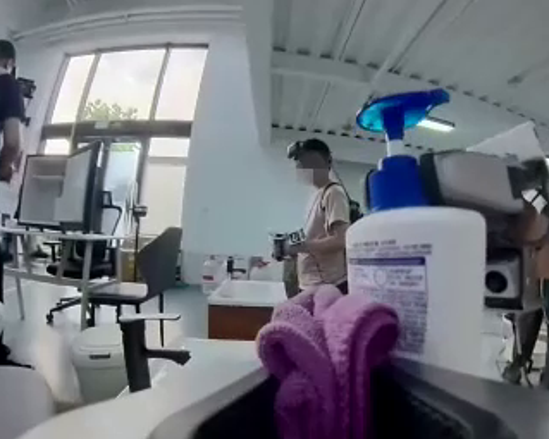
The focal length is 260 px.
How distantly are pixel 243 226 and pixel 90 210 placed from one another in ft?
9.922

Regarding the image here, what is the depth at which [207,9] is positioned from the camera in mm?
3650

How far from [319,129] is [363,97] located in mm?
1557

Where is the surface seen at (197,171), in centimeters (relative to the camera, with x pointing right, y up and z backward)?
(-124.7, 77.2, -416.3)

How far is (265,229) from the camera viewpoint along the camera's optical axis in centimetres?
421.7

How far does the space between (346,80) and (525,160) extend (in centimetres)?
265.5

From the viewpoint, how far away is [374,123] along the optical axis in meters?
0.121

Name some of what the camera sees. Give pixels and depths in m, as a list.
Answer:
- dispenser [415, 276]: 0.086 m
- folded purple cloth [327, 405]: 0.069 m

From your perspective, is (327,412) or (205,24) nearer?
(327,412)

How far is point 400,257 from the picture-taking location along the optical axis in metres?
0.090

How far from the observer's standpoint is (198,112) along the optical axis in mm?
4171

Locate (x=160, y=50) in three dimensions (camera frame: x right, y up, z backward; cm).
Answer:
(-221.3, 315.3, -438.4)

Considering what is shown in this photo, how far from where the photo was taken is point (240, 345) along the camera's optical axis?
26.94 inches

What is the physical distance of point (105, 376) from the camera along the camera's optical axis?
658mm

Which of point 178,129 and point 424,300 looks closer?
point 424,300

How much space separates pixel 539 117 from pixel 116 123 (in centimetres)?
661.7

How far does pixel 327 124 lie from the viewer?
12.784ft

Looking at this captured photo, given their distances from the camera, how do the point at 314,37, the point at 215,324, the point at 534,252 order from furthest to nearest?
the point at 314,37
the point at 215,324
the point at 534,252
